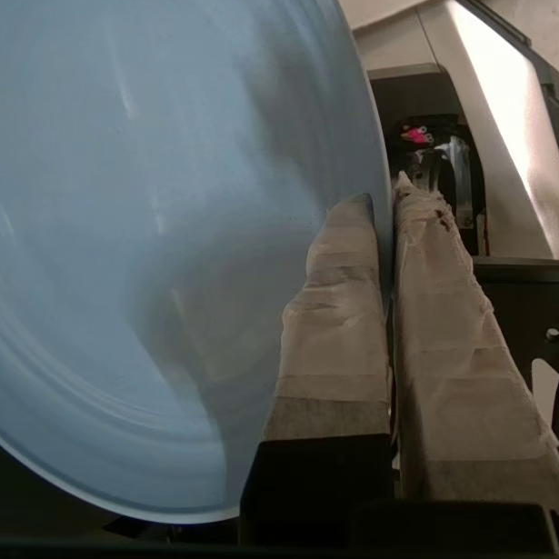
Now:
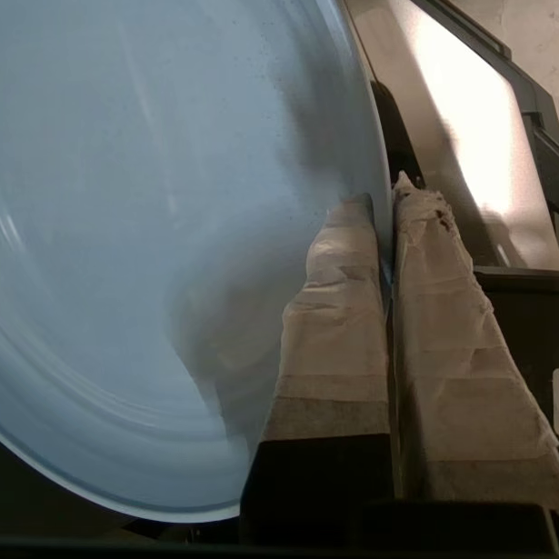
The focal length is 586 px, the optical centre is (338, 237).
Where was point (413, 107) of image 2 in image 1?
[462, 81]
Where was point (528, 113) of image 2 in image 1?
[545, 84]
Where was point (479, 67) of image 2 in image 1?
[509, 50]
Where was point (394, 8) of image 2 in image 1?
[450, 11]
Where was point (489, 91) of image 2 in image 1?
[516, 69]
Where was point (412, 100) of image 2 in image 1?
[461, 76]
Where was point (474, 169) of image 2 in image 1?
[507, 124]
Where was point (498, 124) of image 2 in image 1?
[524, 92]
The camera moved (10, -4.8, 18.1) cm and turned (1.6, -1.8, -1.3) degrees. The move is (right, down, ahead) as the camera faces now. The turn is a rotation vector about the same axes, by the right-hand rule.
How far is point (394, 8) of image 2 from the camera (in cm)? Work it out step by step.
Same point in image 1: (450, 11)
Lens distortion: small
With the camera's turn undone = (450, 11) rotated by (-1.6, 1.8, 1.3) degrees = (473, 31)
Parallax in x = 473 - 394 = 79 px
Pixels from centre = 473 - 338 = 135 px
Depth = (focal length · move right - pixels from centre · move ahead) / parallax = (586 · 10 - 135 · 18.1) / 79 = (5860 - 2443.5) / 79 = 3416.5 / 79 = 43.2 cm
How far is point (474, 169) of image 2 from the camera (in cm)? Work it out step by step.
Same point in image 1: (507, 124)
Lens distortion: small
With the camera's turn undone = (507, 124) rotated by (-1.6, 1.8, 1.3) degrees = (529, 144)
Parallax in x = 529 - 474 = 55 px
Pixels from centre = 529 - 338 = 191 px
Depth = (focal length · move right - pixels from centre · move ahead) / parallax = (586 · 10 - 191 · 18.1) / 55 = (5860 - 3457.1) / 55 = 2402.9 / 55 = 43.7 cm
